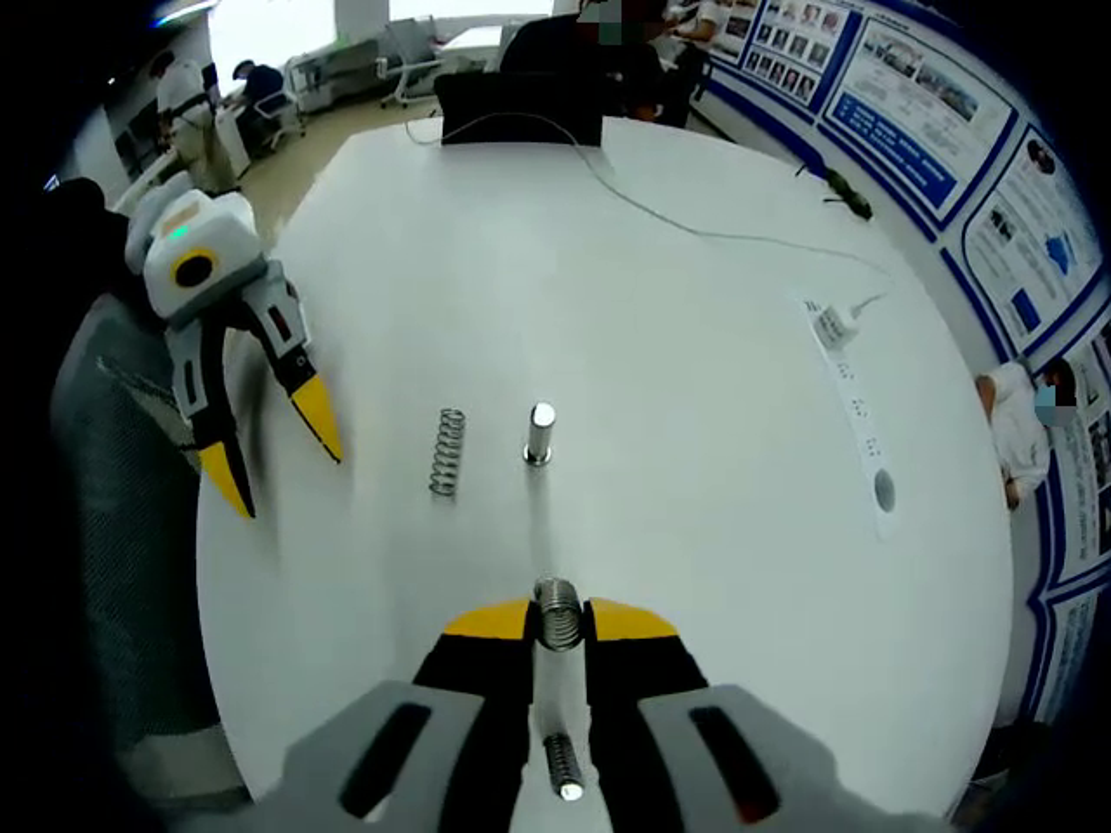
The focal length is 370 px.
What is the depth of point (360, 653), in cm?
16.3
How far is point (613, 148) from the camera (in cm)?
41.1
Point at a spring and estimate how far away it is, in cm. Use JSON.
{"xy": [453, 420], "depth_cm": 21.6}
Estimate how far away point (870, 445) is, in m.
0.263
